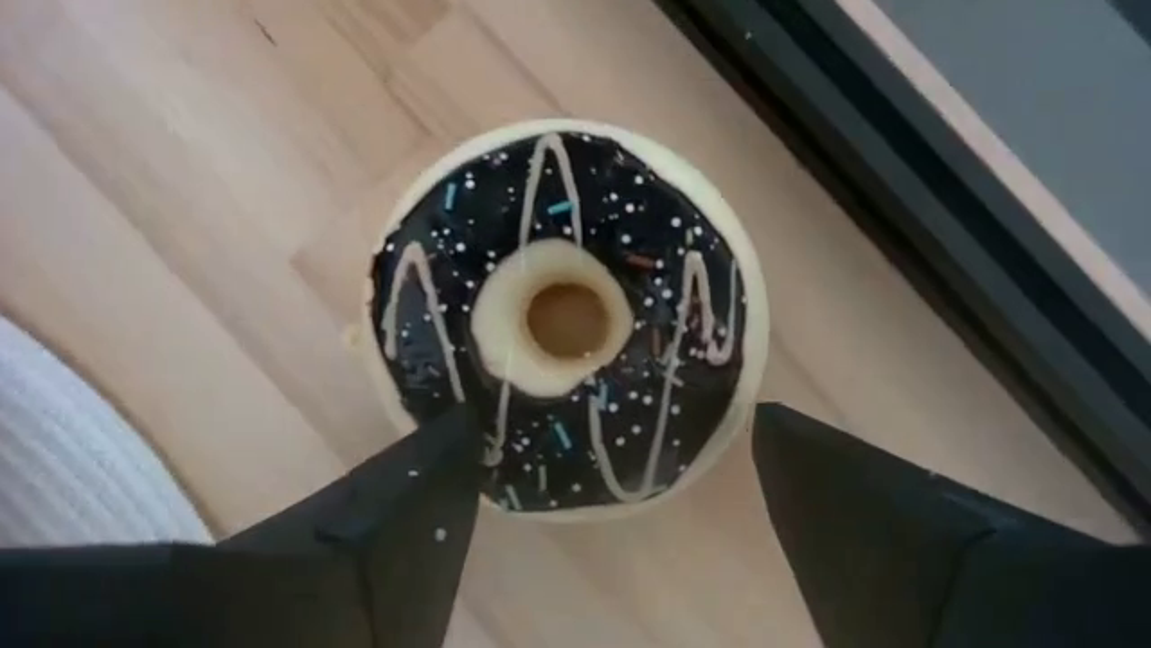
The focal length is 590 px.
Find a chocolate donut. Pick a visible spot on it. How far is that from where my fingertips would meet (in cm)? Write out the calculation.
Where the fingertips would meet: at (629, 430), depth ≈ 10.9 cm
Chocolate donut: at (567, 319), depth ≈ 11.4 cm
Forward = object depth - fingertip depth = 11.4 - 10.9 = 0.5 cm
Right of the fingertips ≈ -1.2 cm
Down from the fingertips ≈ -2.1 cm
Total distance = sqrt(forward^2 + right^2 + down^2) = sqrt(0.5^2 + (-1.2)^2 + (-2.1)^2) = 2.5 cm
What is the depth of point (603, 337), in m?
0.113
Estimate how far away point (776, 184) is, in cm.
13.8
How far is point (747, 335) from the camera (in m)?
0.110
